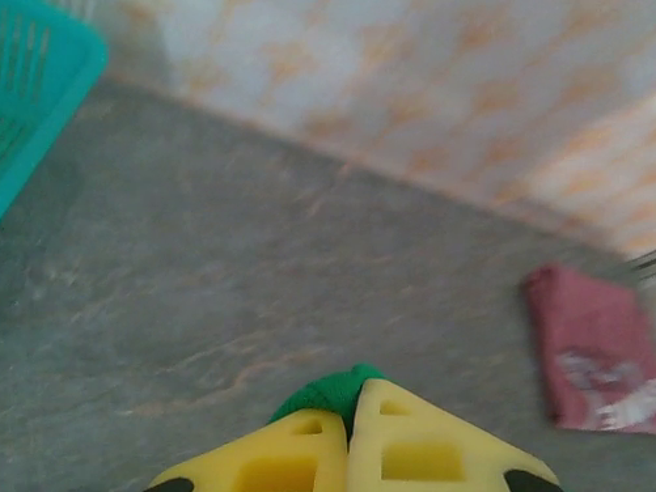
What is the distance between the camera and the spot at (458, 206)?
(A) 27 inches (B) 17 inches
A
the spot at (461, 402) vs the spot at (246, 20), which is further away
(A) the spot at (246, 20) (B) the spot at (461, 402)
B
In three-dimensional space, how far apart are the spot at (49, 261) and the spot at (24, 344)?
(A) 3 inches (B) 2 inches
A
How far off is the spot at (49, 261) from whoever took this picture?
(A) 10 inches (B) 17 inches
B
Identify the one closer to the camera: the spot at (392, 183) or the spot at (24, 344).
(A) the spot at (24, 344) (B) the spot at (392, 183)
A
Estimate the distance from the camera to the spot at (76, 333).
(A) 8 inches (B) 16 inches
B
